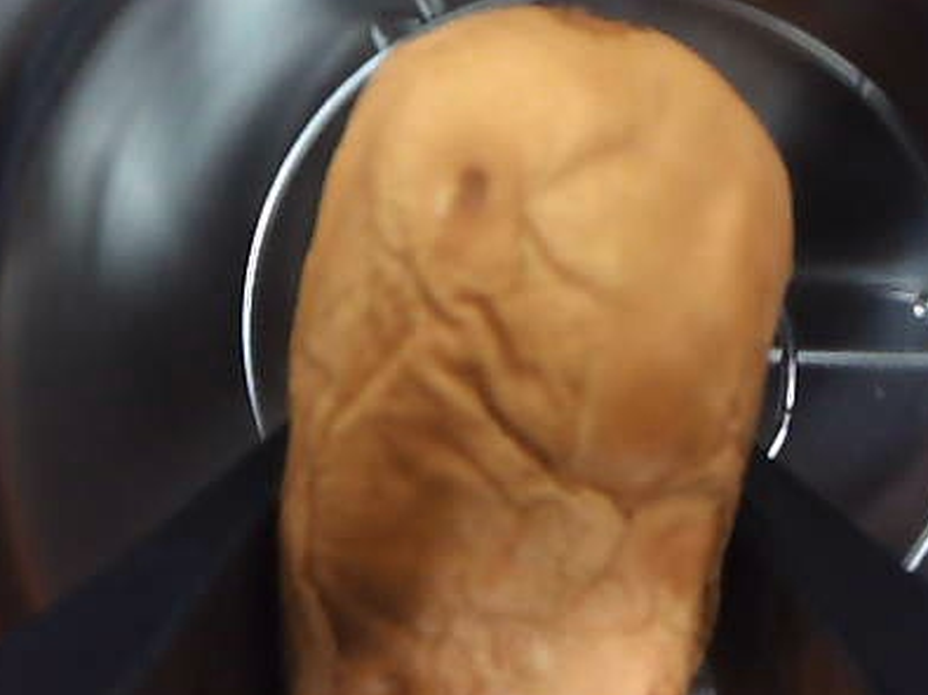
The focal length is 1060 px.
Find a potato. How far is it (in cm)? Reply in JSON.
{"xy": [532, 390], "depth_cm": 8.8}
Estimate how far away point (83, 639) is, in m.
0.08
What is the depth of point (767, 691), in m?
0.09
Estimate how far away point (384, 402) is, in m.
0.09
